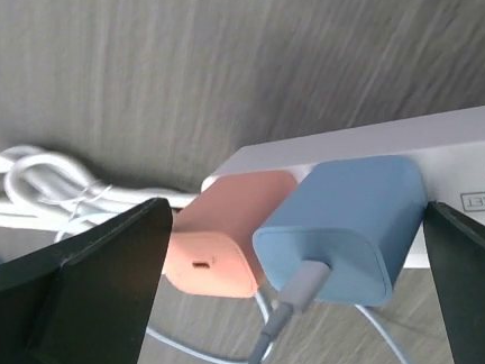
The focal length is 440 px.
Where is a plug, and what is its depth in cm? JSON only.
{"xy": [210, 261], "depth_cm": 14.5}
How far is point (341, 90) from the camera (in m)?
0.18
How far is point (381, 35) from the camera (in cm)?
16.4
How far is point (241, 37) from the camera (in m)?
0.19
